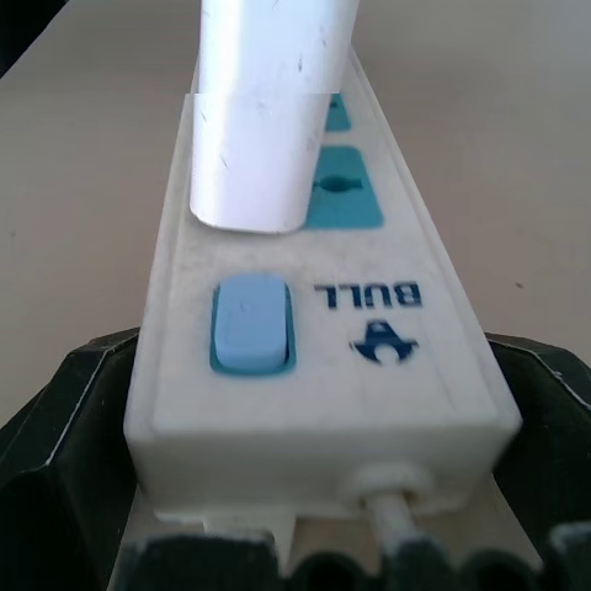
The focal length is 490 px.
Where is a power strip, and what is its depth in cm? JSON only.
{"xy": [388, 397], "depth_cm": 6.8}
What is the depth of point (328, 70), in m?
0.075
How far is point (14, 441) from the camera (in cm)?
6.0
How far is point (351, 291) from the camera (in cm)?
8.2
